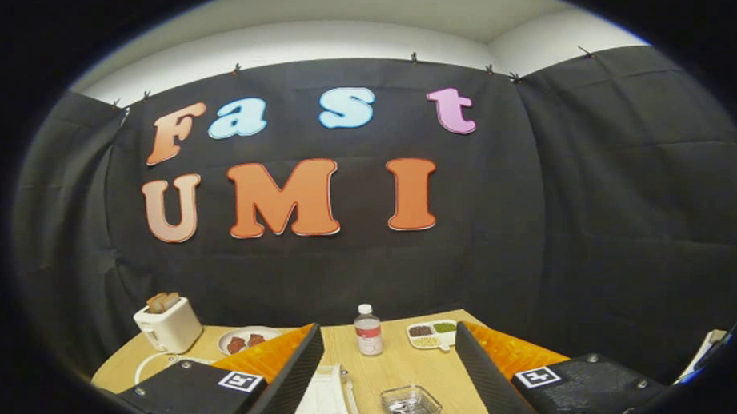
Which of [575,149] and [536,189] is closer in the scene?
[575,149]

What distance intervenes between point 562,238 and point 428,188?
53.2cm

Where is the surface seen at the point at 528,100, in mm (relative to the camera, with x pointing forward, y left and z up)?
(806, -633, 520)

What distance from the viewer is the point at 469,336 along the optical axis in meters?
0.11

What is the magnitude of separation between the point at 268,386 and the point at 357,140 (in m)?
0.77

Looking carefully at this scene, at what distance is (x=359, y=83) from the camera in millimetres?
787

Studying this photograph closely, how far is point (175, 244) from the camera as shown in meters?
0.67

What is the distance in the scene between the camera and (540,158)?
0.81m

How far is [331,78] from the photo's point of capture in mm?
775

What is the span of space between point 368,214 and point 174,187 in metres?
0.67

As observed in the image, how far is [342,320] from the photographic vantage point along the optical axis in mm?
728

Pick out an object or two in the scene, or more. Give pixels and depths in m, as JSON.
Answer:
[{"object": "dish rack", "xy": [328, 410], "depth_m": 0.350}]

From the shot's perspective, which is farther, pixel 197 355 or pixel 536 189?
pixel 536 189

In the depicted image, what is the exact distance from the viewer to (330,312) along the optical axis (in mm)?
725

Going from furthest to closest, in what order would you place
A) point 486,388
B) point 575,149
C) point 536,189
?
point 536,189 → point 575,149 → point 486,388

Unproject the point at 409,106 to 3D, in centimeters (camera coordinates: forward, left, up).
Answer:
(80.4, -13.2, 39.3)

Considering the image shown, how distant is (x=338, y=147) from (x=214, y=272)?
1.947 feet

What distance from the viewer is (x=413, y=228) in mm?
778
